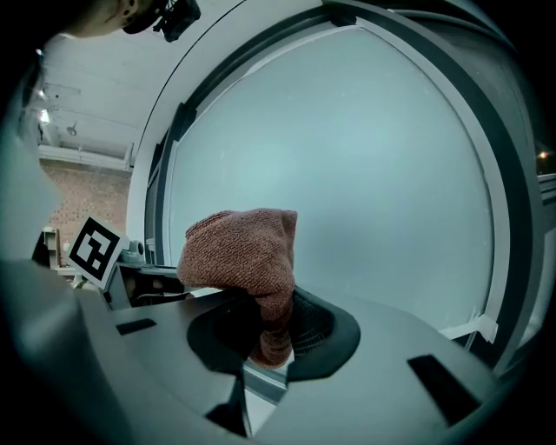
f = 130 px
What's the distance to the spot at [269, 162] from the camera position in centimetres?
38.7
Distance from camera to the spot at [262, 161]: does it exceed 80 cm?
Nope.
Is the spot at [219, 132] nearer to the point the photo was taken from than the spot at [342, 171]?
Nope.
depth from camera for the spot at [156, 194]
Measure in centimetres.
81.5
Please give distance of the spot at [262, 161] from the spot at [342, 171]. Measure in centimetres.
24.7
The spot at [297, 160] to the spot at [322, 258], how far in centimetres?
26.4
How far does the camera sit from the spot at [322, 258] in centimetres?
29.6
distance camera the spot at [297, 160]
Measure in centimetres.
34.0
